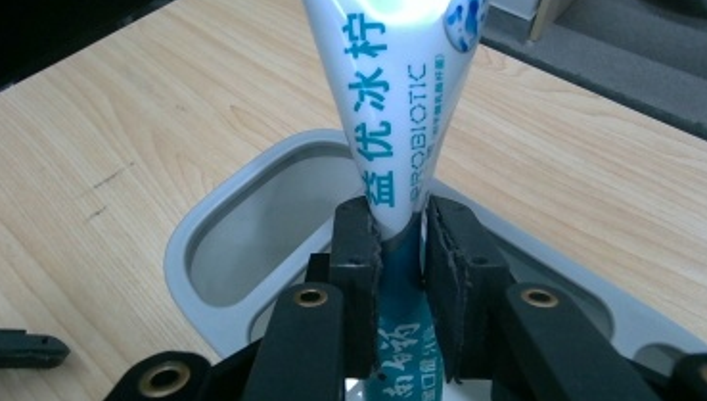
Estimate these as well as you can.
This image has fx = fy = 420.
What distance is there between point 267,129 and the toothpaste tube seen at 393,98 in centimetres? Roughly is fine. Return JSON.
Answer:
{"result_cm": 24}
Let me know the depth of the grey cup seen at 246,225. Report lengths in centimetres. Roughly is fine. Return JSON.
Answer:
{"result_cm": 14}
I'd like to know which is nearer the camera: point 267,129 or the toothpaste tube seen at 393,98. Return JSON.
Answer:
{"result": "toothpaste tube seen at 393,98"}
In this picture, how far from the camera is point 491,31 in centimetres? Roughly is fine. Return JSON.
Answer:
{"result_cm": 135}
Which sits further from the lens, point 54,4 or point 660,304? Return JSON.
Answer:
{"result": "point 54,4"}
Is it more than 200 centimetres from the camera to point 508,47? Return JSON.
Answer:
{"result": false}
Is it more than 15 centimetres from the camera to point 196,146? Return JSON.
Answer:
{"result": true}
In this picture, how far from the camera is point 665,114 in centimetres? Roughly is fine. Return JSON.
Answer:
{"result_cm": 111}
